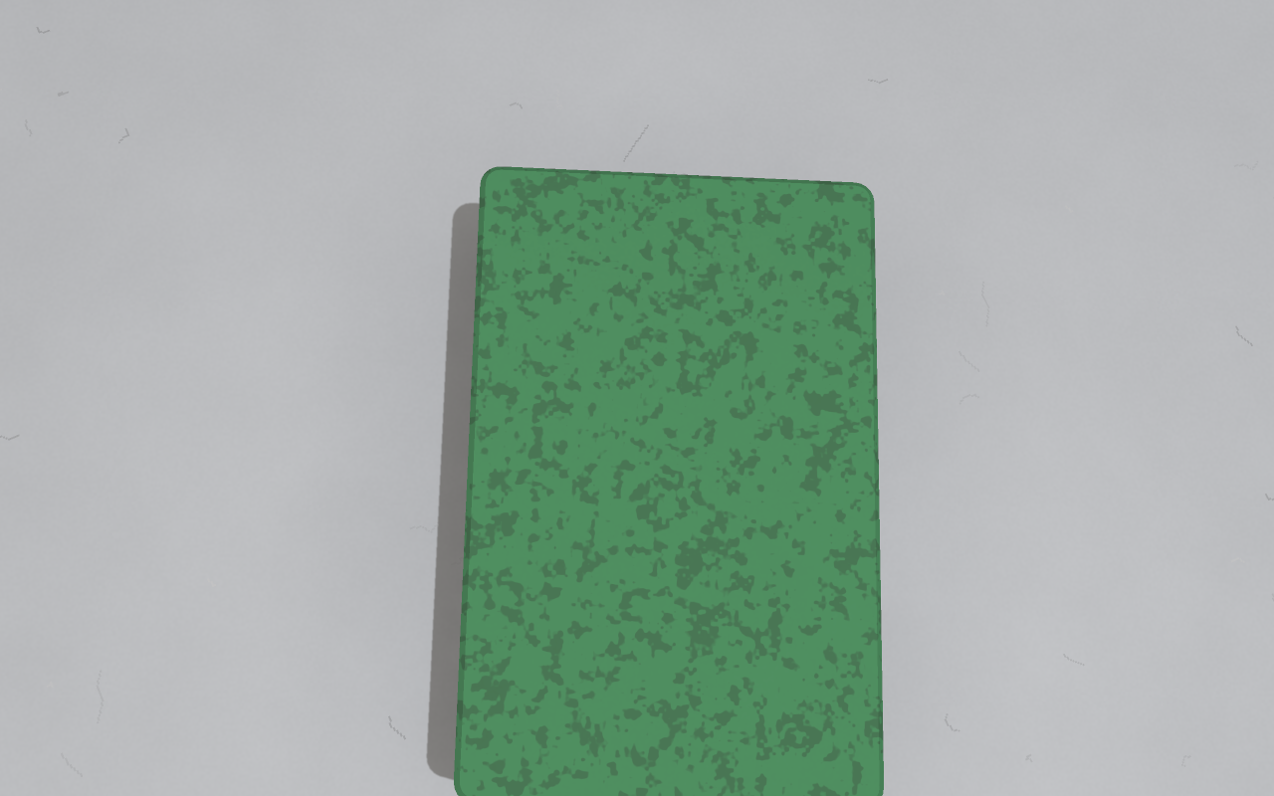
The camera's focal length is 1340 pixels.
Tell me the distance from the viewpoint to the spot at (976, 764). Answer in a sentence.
It's roughly 25.0 cm from the lens.
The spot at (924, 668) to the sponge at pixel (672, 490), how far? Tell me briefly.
Looks like 6.6 cm.
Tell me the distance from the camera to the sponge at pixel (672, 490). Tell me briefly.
22.5 cm or so.
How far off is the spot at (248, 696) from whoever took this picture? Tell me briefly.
Depth: 24.3 cm.
